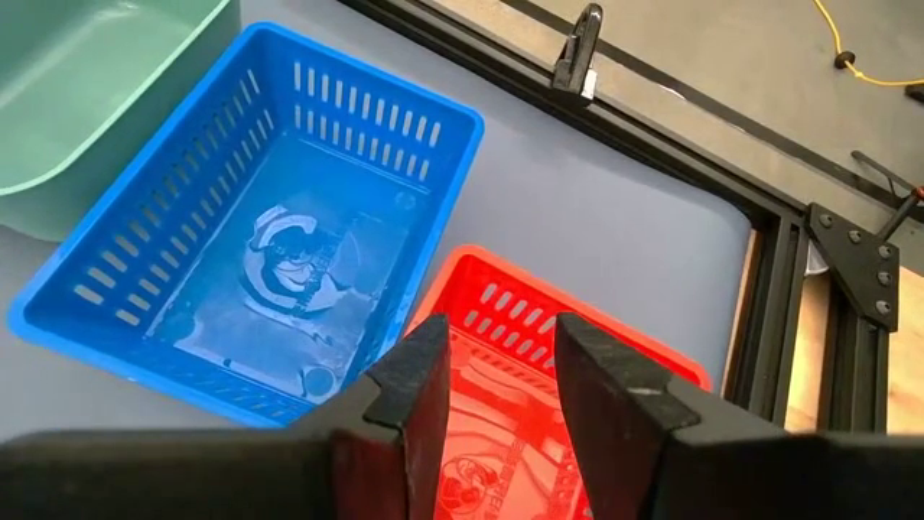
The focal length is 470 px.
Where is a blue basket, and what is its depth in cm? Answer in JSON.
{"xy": [225, 286], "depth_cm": 21.1}
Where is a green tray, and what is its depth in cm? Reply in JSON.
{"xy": [104, 58], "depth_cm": 24.1}
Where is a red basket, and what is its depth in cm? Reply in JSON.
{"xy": [508, 475], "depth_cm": 20.4}
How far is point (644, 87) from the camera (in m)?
1.608
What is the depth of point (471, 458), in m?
0.204
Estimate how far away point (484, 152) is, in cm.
27.3
